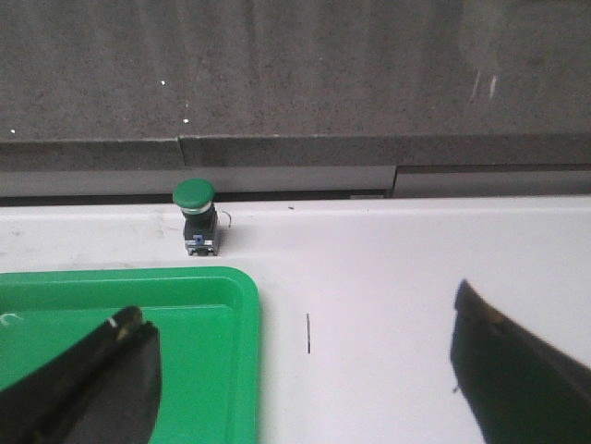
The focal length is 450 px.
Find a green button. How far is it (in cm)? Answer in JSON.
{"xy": [194, 193], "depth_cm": 41.8}
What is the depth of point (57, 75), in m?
0.532
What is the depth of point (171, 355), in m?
0.384
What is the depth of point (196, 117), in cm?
47.1
